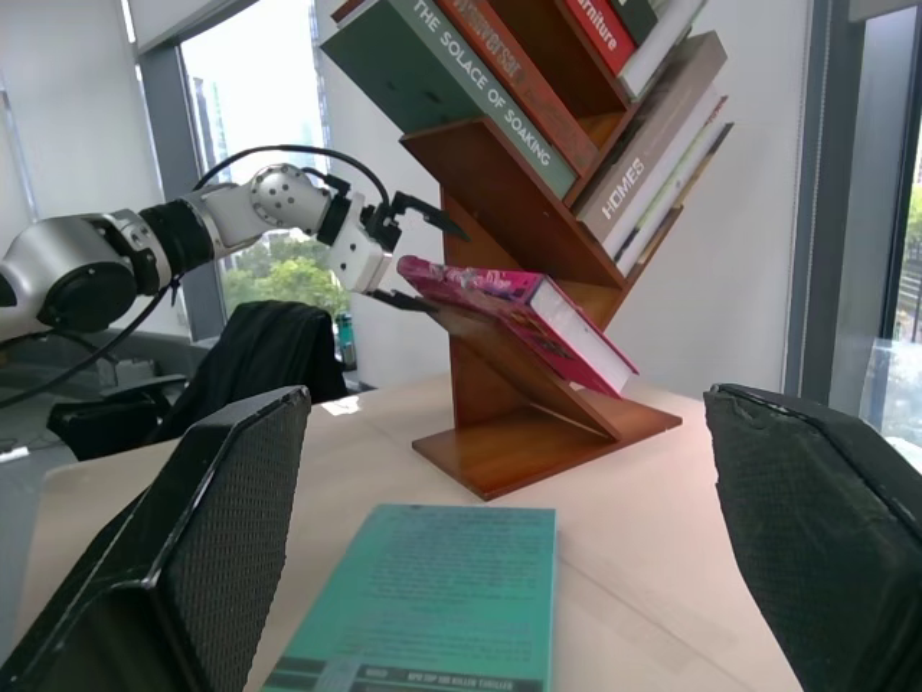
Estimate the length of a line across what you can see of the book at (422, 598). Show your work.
Real size: about 15.6 cm
Edges: (317, 598), (552, 598)
Size in the image = 552 - 317 = 235 px
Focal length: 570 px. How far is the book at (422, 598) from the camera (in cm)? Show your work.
Depth = focal length * real size / size in the image = 570 * 15.6 / 235 = 37.8 cm
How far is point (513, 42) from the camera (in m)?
0.446
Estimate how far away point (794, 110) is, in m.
0.745
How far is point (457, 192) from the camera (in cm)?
59.8
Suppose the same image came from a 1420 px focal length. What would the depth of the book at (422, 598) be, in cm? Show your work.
Depth = focal length * real size / size in the image = 1420 * 15.6 / 235 = 94.3 cm
